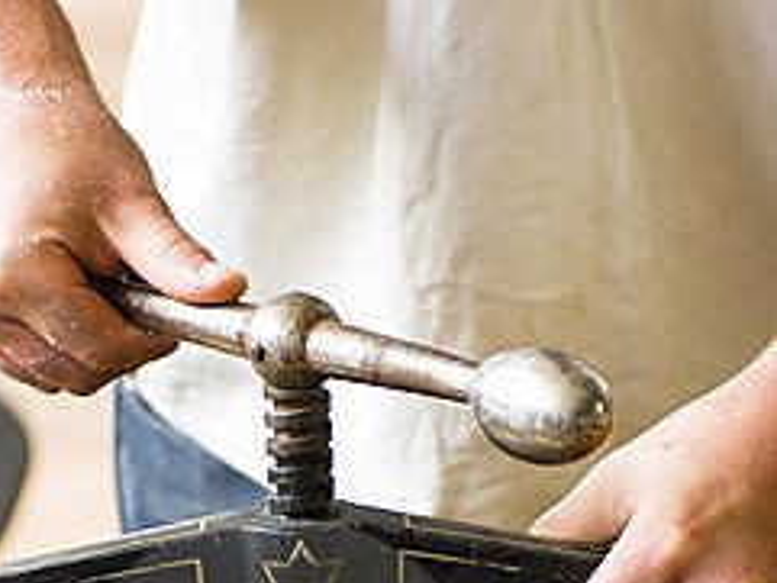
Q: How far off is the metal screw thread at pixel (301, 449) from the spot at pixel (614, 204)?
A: My estimate is 0.43m.
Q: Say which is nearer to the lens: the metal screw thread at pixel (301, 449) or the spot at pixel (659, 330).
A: The metal screw thread at pixel (301, 449) is closest.
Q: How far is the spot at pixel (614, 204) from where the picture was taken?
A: Looks like 2.13m.
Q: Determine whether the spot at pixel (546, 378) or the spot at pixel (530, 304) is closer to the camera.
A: The spot at pixel (546, 378) is the nearer one.
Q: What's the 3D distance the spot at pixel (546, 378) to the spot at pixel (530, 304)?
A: Straight line: 0.51m.
